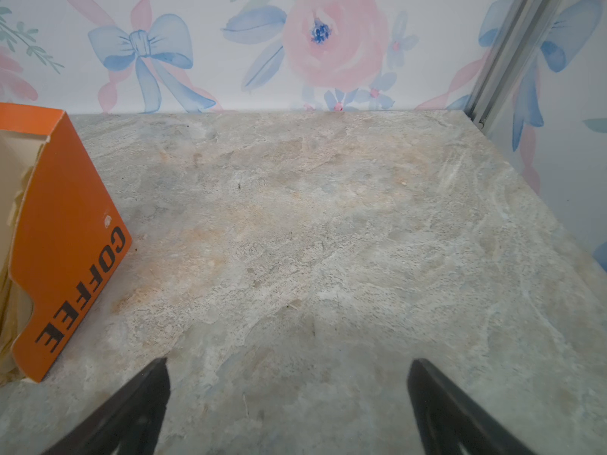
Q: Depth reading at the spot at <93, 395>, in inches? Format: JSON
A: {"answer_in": 5.9}
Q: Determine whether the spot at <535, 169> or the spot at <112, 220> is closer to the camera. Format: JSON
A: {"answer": "spot at <112, 220>"}
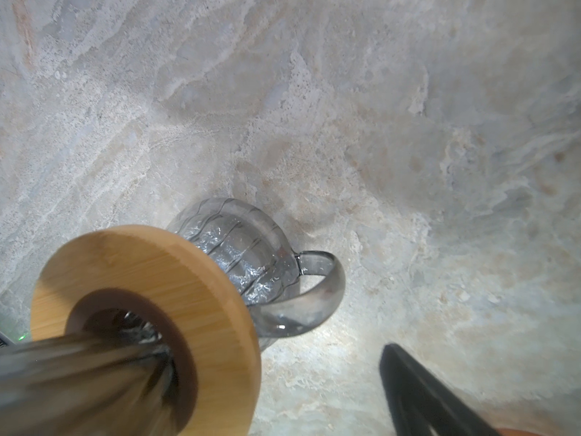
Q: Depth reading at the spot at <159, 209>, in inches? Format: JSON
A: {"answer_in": 7.7}
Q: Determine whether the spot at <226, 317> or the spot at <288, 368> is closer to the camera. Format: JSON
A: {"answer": "spot at <226, 317>"}
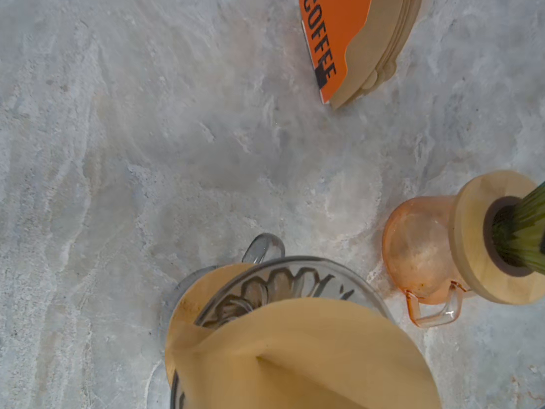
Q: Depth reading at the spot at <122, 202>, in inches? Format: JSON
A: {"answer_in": 11.4}
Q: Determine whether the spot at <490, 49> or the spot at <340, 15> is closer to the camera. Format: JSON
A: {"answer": "spot at <340, 15>"}
